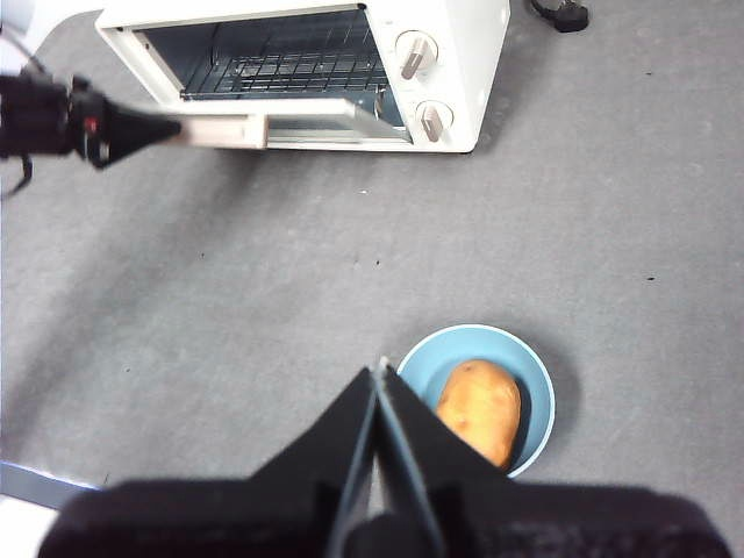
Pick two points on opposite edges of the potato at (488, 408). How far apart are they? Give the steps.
True size ≈ 6.1 cm
Opposite edges: (450, 378), (517, 432)
Size in the image = √((517 − 450)² + (432 − 378)²) = 86 px
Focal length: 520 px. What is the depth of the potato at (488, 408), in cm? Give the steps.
Depth = focal length × true size / size in the image = 520 × 6.1 / 86 = 36.9 cm
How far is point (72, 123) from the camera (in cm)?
45.4
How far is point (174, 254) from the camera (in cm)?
61.6
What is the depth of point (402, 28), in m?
0.419
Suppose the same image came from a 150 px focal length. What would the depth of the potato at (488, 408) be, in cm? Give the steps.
Depth = focal length × true size / size in the image = 150 × 6.1 / 86 = 10.6 cm
